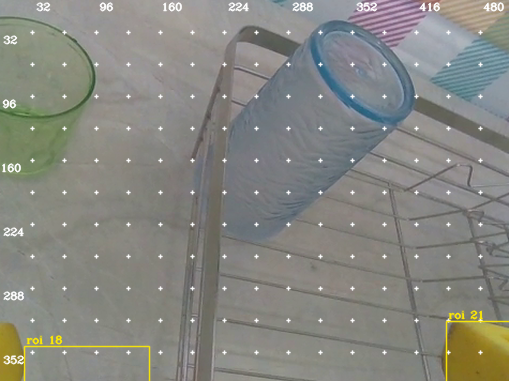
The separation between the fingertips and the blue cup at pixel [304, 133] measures 15 cm.
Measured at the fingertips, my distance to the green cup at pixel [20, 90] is 27 cm.
